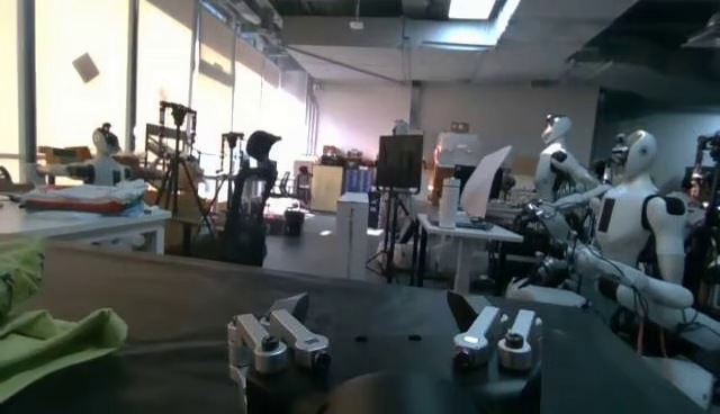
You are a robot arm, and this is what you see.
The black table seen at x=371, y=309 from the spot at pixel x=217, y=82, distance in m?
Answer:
about 6.97 m
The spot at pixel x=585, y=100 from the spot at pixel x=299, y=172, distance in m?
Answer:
about 6.17 m
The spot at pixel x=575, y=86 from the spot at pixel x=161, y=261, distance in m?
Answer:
about 8.76 m
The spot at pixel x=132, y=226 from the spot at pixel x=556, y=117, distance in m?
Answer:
about 2.78 m
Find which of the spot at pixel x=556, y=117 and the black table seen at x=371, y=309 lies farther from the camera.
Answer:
the spot at pixel x=556, y=117
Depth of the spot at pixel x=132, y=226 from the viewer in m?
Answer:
about 1.20 m
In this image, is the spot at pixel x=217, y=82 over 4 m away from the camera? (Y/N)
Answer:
Y
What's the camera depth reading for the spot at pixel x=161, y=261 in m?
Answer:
about 0.70 m
